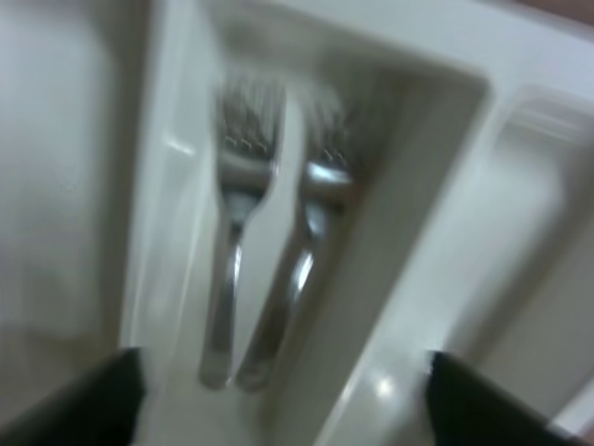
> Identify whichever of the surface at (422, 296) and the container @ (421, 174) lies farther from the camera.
The surface at (422, 296).
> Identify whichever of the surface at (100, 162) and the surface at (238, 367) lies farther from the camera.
The surface at (238, 367).
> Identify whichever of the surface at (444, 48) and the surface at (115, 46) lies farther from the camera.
The surface at (115, 46).
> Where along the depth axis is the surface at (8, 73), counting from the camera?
0.166 meters.
